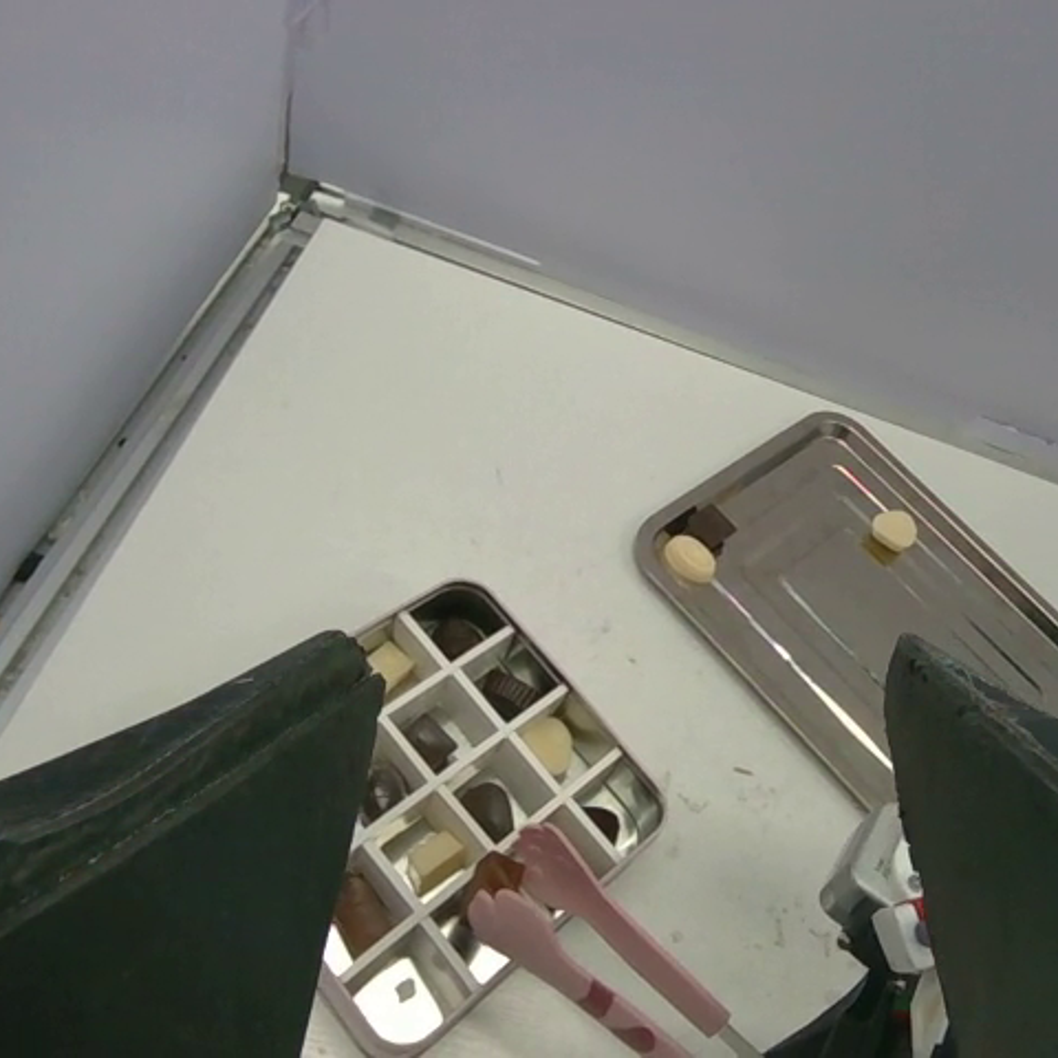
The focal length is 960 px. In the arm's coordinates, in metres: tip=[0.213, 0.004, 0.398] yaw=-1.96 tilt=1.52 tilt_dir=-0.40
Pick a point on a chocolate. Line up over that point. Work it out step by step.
Chocolate: at (486, 803)
Where the gripper would land: (383, 1033)
Gap right in the picture: about 0.031 m
Gap up in the picture: about 0.107 m
Picture right, in the arm's axes = (cos(yaw), sin(yaw)) = (cos(-1.96), sin(-1.96)) = (-0.379, -0.925)
Picture up, in the arm's axes = (-sin(yaw), cos(yaw)) = (0.925, -0.379)
Move = gap right * picture right + gap up * picture up = 0.031 * (-0.379, -0.925) + 0.107 * (0.925, -0.379) = (0.087, -0.069) m
Goal = tip + move = (0.213, 0.004) + (0.087, -0.069) = (0.300, -0.065) m
Length of the move = sqrt(0.087^2 + (-0.069)^2) = 0.111 m
Lined up before moving (within 0.02 m)? 0.111 >= 0.02, so no
